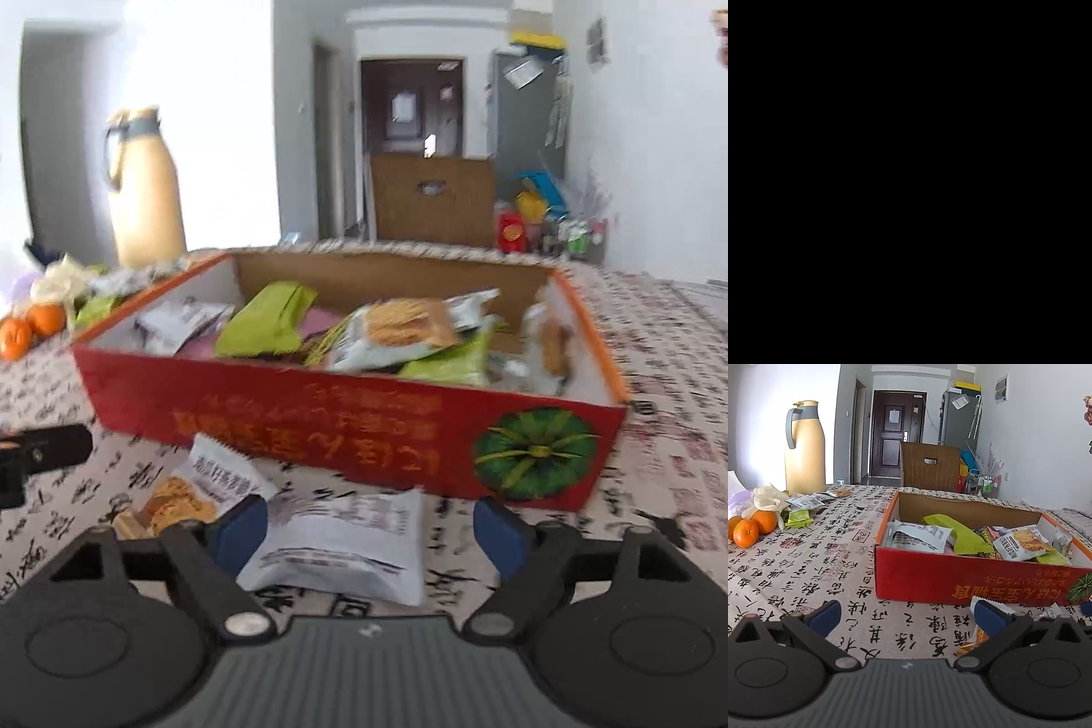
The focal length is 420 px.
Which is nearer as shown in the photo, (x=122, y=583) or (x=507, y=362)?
(x=122, y=583)

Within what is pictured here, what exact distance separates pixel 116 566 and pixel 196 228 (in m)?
3.25

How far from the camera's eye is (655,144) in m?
1.12

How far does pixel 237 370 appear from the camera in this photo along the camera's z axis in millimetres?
195

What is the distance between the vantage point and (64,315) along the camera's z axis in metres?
0.44

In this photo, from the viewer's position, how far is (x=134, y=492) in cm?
20.8

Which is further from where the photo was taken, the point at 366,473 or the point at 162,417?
the point at 162,417

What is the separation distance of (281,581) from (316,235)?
11.819 ft

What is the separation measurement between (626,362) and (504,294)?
13.4cm

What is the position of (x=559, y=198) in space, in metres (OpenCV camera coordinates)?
(1.206, -1.069, 2.267)

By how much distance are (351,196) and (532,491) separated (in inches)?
177.98

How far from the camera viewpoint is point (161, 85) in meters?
2.34

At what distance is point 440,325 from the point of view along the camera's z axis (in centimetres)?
23.7

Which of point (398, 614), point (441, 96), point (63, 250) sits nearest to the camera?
point (398, 614)

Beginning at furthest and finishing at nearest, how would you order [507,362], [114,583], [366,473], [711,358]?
1. [711,358]
2. [507,362]
3. [366,473]
4. [114,583]

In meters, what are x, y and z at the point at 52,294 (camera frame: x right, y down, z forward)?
(-0.402, -0.102, 0.423)

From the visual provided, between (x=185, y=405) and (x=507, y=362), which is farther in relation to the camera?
(x=507, y=362)

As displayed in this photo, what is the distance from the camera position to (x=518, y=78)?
7.526 ft

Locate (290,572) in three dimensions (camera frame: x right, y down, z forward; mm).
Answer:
(-31, 85, 154)

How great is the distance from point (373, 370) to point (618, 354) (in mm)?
263

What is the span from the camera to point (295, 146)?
9.317 feet

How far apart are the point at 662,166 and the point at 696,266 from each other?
464 millimetres

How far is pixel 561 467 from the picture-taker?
176 mm
